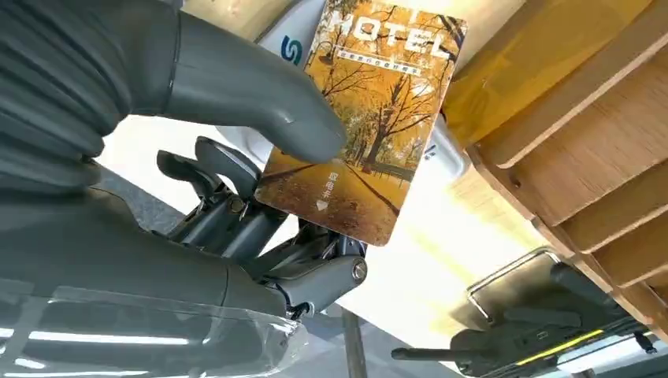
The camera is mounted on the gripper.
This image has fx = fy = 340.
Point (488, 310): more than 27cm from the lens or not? yes
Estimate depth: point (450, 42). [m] 0.126m
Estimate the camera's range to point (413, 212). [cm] 26.7cm
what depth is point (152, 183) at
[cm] 22.3cm
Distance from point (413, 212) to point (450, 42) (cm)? 16.0cm
